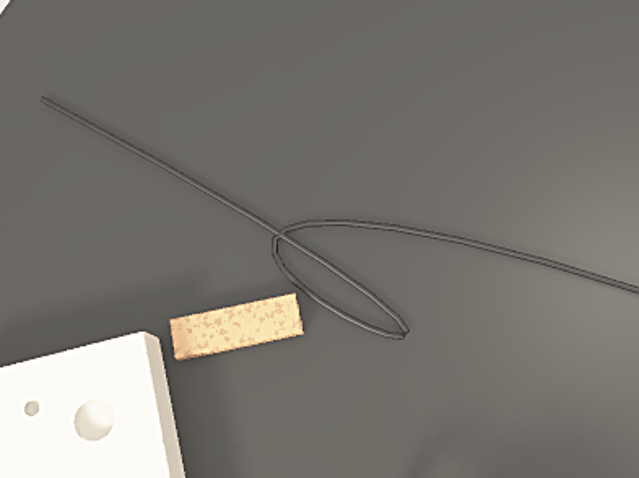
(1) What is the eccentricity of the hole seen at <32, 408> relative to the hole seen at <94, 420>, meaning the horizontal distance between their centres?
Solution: 0.04 metres
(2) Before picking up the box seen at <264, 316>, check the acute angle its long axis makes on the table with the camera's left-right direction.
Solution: 12°
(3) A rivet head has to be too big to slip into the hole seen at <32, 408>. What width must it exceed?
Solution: 0.01 metres
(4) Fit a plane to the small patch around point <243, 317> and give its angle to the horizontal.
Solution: 0°
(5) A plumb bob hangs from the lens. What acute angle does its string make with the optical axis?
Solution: 15°
